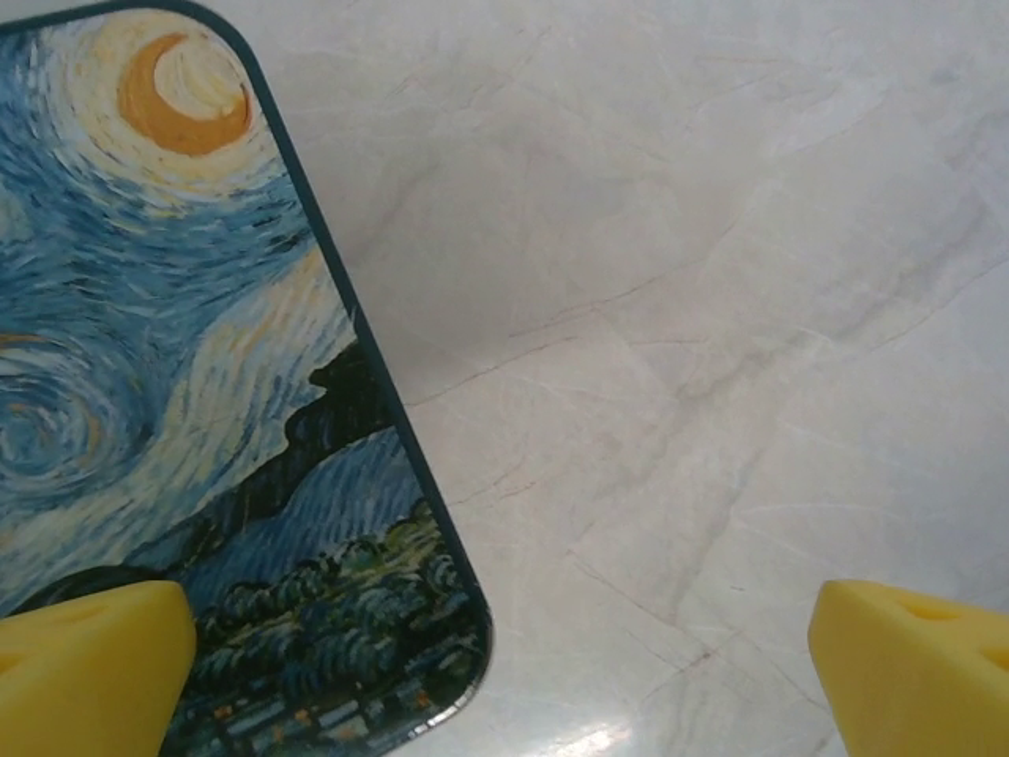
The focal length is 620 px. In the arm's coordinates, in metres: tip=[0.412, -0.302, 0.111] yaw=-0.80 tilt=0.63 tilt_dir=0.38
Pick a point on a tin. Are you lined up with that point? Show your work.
Tin: at (158, 395)
Where the gripper would land if lowered vertically: (478, 595)
Offset right in the image ~ -0.051 m
Offset up in the image ~ 0.032 m
Image right, in the arm's axes = (cos(yaw), sin(yaw)) = (cos(-0.80), sin(-0.80)) = (0.697, -0.717)
Image up, in the arm's axes = (-sin(yaw), cos(yaw)) = (0.717, 0.697)
Move = offset right * image right + offset up * image up = -0.051 * (0.697, -0.717) + 0.032 * (0.717, 0.697) = (-0.013, 0.059) m
Target = tip + move = (0.412, -0.302) + (-0.013, 0.059) = (0.399, -0.243) m
Length of the move = sqrt((-0.013)**2 + 0.059**2) = 0.060 m
Lined up (within 0.02 m)? 0.060 >= 0.02, so no
